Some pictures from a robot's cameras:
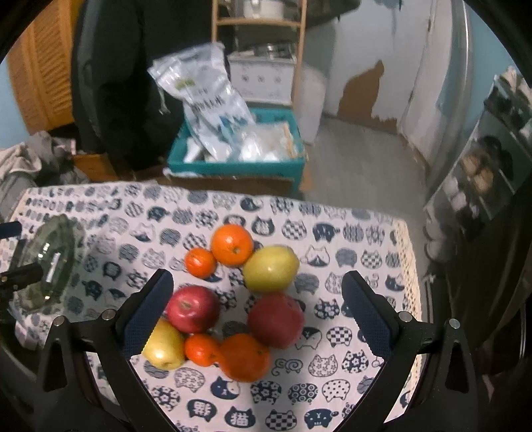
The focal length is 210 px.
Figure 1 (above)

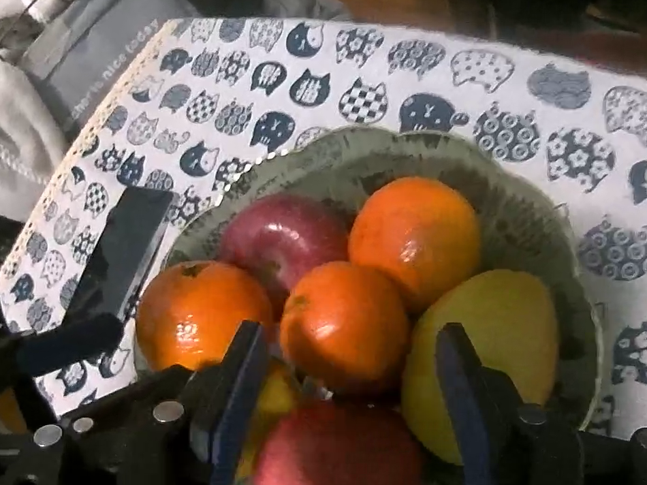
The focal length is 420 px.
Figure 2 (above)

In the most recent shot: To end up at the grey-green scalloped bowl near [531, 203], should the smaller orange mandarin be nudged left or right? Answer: right
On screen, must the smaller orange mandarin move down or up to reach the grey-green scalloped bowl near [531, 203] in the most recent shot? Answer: up
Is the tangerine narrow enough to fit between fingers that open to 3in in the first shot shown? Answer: yes
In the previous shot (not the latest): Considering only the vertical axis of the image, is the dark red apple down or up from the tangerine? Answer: down
